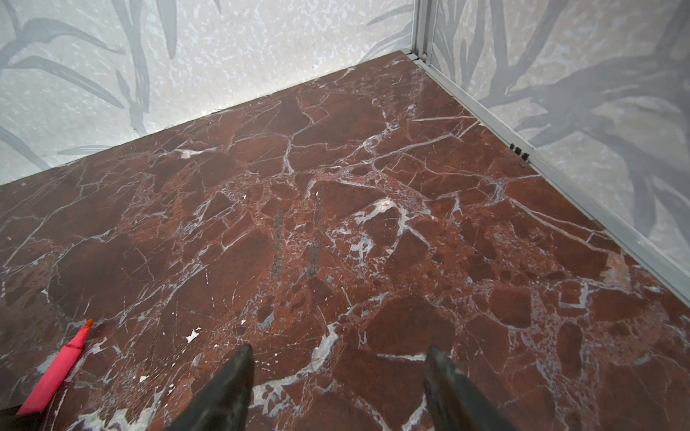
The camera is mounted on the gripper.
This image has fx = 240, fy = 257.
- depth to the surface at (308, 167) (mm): 344
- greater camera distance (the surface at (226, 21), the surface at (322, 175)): surface at (226, 21)
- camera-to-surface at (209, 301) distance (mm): 256
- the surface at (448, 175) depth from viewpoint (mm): 294
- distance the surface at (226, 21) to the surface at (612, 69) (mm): 532
